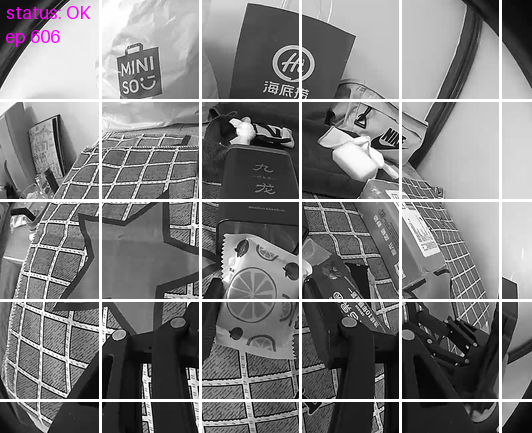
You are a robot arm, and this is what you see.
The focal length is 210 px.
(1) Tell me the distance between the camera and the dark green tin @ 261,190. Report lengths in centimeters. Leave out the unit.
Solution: 18.5
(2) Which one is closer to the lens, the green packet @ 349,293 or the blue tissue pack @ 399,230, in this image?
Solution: green packet
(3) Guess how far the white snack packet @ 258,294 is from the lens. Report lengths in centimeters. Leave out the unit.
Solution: 10.0
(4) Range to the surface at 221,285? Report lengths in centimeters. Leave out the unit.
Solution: 10.5
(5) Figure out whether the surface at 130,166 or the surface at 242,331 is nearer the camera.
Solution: surface at 242,331
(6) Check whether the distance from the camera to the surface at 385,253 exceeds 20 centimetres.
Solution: yep
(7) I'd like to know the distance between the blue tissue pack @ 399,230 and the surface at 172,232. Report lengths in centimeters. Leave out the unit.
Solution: 27.3
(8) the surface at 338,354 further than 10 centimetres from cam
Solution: nope
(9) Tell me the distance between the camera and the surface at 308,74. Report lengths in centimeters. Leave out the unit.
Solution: 32.0
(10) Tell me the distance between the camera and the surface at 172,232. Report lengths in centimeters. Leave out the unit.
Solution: 20.6
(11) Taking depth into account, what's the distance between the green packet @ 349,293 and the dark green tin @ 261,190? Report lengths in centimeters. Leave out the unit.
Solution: 12.8
